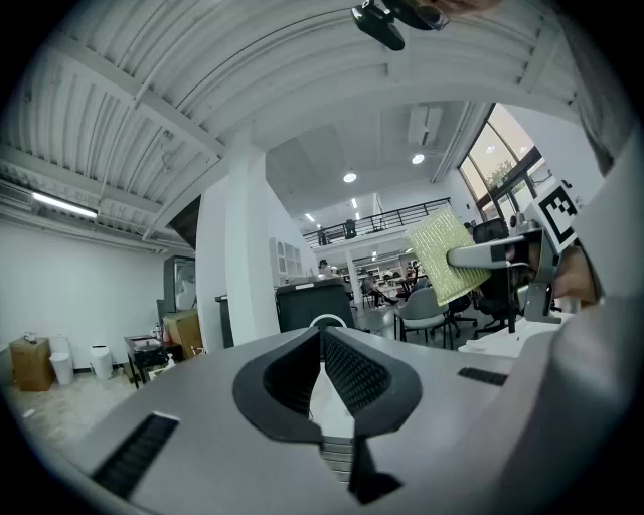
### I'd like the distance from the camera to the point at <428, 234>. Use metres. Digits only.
0.20

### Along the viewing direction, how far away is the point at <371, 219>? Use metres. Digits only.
6.52

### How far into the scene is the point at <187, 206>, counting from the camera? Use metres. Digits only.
1.90

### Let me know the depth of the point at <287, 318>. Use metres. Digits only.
1.08

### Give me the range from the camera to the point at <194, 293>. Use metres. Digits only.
1.97

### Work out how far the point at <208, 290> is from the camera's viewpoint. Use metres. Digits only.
1.41

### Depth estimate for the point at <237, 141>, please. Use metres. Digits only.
1.16

